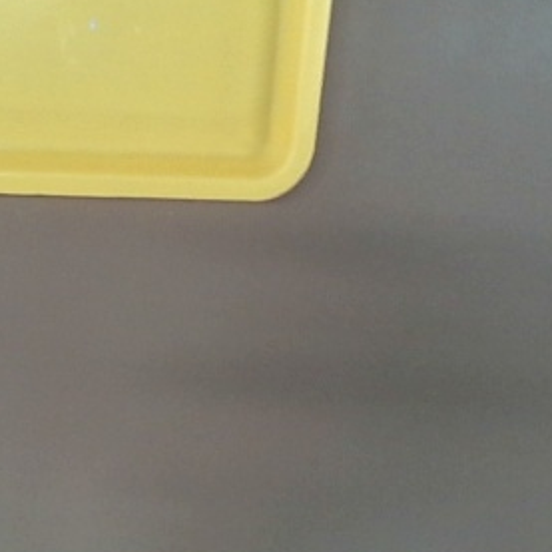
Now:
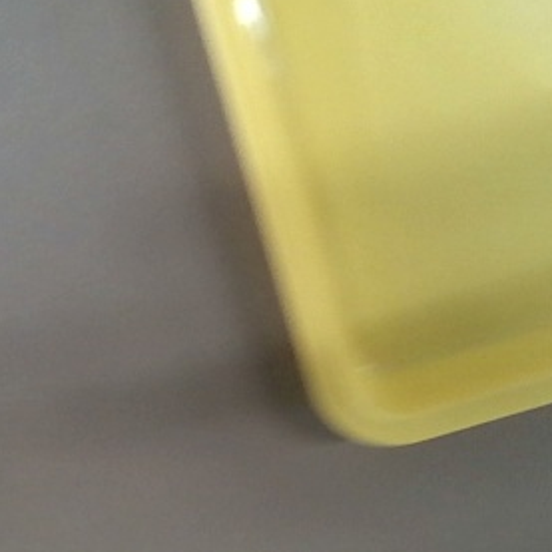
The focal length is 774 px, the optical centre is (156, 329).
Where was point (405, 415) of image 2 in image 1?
out of view
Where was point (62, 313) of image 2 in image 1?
out of view
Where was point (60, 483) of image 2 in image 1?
out of view
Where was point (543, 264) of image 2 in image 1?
out of view
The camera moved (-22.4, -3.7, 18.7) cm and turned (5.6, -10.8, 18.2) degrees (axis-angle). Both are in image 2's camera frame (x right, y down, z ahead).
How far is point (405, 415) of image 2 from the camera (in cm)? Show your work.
In image 1: out of view, so can't triangulate
Estimated depth ≈ 33.1 cm
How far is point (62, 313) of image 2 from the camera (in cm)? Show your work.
In image 1: out of view, so can't triangulate
Estimated depth ≈ 34.7 cm
